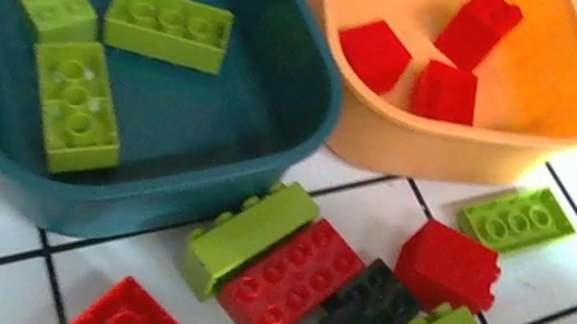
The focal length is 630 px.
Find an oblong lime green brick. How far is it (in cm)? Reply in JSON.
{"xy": [59, 10], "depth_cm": 32.5}
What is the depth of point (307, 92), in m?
0.308
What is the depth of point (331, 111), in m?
0.279
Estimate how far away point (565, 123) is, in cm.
35.6
